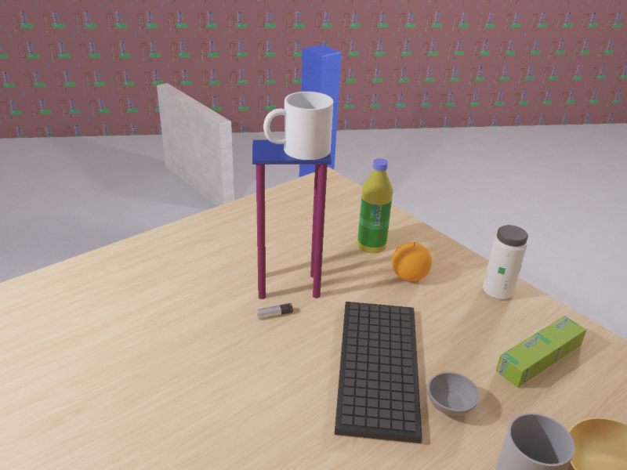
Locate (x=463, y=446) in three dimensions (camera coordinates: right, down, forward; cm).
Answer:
(22.4, 31.5, 91.4)

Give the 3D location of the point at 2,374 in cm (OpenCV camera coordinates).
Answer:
(-50.6, 22.6, 99.9)

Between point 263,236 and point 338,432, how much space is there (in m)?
0.368

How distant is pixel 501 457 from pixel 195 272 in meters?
0.678

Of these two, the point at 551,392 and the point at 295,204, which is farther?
the point at 295,204

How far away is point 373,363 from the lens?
1.028 meters

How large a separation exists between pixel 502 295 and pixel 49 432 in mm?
829

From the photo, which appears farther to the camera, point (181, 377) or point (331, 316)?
point (331, 316)

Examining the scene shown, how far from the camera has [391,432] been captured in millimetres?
913

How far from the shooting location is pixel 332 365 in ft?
3.418

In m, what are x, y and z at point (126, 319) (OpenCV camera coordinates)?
(-0.341, 0.154, 1.119)

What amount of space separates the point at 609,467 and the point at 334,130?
5.486ft

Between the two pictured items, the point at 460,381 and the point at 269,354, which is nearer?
the point at 460,381

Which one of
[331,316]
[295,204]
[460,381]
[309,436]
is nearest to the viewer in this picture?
[309,436]

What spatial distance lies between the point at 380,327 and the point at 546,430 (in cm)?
33.7

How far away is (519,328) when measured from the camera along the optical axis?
44.75 inches

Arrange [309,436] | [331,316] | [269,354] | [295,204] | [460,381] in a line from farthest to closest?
1. [295,204]
2. [331,316]
3. [269,354]
4. [460,381]
5. [309,436]

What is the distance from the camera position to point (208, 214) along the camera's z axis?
4.688 feet

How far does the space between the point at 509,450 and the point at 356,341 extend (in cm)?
33.1

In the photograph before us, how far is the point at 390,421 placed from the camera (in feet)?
3.049

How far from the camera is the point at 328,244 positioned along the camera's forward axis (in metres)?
1.342

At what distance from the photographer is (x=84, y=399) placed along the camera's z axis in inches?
37.83

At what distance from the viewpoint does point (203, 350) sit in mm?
1060
